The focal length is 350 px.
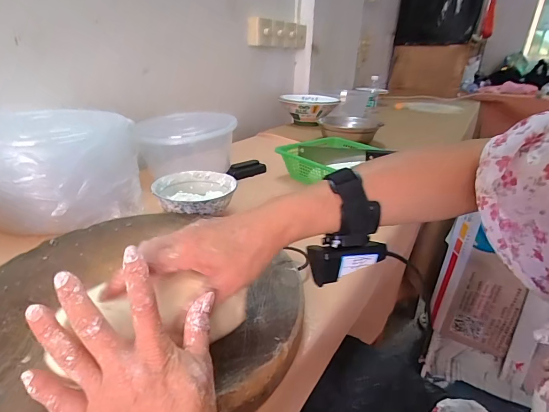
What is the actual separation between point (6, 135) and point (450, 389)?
1.156 m

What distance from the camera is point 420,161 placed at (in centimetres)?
31.0

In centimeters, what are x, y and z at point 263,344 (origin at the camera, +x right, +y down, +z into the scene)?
(-1.0, 13.0, 33.0)

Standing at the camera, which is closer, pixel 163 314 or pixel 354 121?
pixel 163 314

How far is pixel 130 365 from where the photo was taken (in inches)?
9.32

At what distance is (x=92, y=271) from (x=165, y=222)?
0.461 ft

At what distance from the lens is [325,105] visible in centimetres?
126.1

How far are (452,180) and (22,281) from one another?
466mm

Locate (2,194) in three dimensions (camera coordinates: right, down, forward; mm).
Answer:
(-414, -17, 534)

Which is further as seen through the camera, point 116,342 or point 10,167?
point 10,167

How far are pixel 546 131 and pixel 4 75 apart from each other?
84.2 centimetres

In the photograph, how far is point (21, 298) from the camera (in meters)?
0.373

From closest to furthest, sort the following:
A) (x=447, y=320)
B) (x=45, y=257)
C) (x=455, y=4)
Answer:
(x=45, y=257) → (x=447, y=320) → (x=455, y=4)

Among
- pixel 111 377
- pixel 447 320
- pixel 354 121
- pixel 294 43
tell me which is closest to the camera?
pixel 111 377

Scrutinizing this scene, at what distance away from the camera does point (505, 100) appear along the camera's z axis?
6.908 ft

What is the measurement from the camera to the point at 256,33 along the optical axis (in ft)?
3.973

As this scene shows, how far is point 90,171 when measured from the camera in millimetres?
576

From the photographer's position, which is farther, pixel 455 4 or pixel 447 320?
pixel 455 4

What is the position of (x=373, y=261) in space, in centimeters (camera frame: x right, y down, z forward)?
(9.7, 5.4, 34.4)

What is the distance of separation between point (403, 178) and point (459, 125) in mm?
1761

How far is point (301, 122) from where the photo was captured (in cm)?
130.6

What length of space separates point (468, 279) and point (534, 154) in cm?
70.8

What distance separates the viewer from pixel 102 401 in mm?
230
